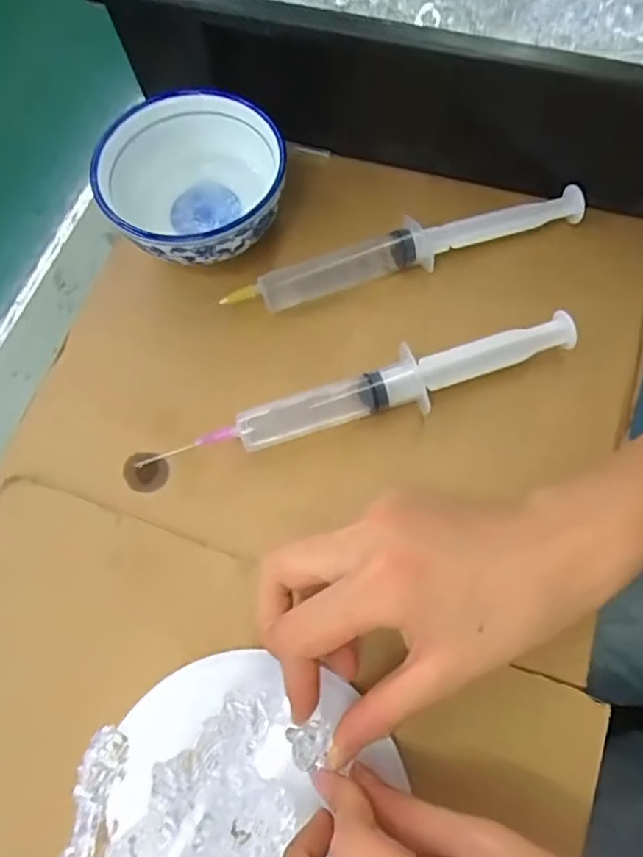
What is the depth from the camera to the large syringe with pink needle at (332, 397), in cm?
29.8
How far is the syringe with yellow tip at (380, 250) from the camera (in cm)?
33.1
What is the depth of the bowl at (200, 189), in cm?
33.1
